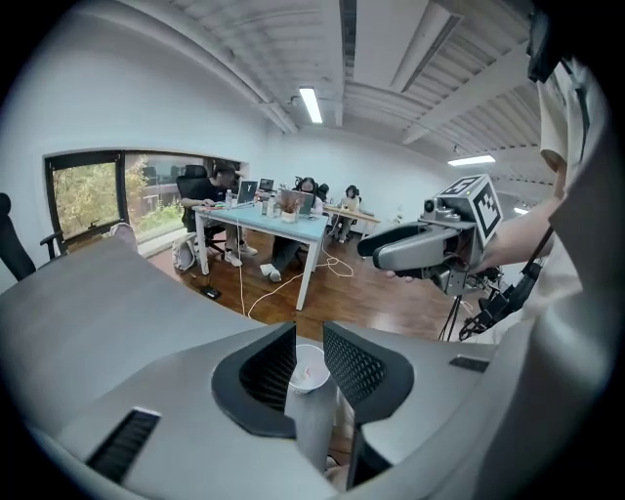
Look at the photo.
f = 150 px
Looking through the camera, the spot at pixel (259, 129) is about 2.96 meters away.
Looking through the camera, the spot at pixel (265, 190) is about 3.22 meters away.
Between the spot at pixel (209, 166) and the spot at pixel (398, 215), the object deeper in the scene is the spot at pixel (398, 215).
